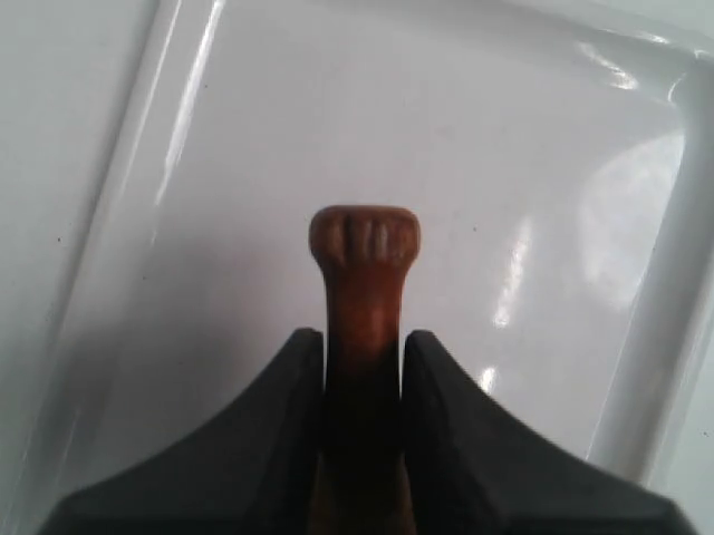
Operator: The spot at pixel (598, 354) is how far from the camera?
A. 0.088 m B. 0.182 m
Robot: B
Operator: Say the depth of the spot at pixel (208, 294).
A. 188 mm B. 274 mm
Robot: A
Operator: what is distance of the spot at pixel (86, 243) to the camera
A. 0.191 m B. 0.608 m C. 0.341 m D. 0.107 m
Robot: A
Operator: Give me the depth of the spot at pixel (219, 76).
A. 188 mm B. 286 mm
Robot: A
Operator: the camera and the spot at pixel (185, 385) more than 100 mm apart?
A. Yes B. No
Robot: A
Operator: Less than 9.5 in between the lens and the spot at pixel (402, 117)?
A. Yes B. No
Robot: A
